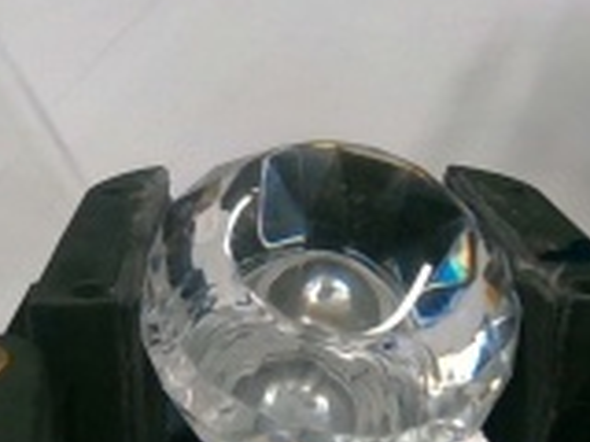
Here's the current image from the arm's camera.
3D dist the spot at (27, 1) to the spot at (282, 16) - 14 cm
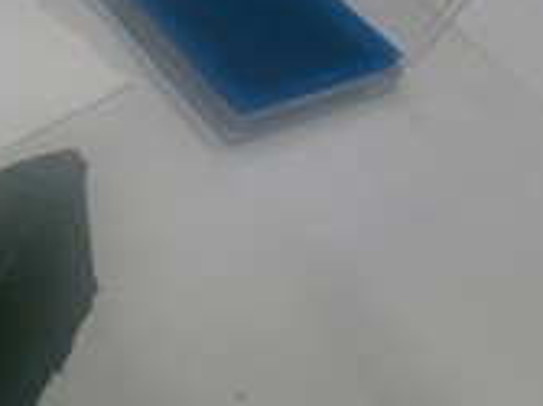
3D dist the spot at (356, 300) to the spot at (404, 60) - 11 cm
